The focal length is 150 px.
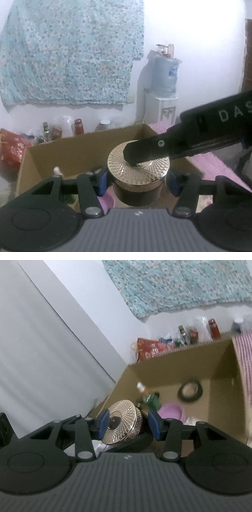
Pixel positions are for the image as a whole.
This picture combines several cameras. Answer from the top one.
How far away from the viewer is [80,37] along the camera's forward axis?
1.169 metres

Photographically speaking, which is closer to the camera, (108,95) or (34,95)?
(34,95)

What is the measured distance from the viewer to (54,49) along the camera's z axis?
3.679 feet

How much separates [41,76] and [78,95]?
40.5 cm

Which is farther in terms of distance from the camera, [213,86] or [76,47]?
[213,86]

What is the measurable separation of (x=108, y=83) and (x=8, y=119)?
1.062 meters

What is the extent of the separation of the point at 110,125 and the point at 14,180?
1065 millimetres

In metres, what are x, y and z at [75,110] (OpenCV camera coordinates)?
(-0.496, -0.152, 1.457)

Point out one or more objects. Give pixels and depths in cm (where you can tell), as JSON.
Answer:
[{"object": "open cardboard box", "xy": [75, 152], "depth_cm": 38.5}, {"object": "dark jar", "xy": [139, 192], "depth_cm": 11.5}, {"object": "pink ribbed mat", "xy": [214, 165], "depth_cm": 44.4}, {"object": "faceted gold lid", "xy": [139, 167], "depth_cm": 12.2}, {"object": "water dispenser", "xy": [164, 100]}]

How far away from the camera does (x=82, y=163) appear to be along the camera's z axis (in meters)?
0.406

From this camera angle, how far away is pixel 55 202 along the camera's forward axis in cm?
6.3

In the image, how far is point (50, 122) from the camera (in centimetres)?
139.0

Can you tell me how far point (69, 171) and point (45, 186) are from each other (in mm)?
347

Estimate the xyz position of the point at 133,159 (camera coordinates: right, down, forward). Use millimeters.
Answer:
(5, 27, 121)

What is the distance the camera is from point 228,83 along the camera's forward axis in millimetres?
2094

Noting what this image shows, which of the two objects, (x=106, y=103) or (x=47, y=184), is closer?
(x=47, y=184)

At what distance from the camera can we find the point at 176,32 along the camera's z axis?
4.787 feet

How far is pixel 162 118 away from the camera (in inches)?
62.07
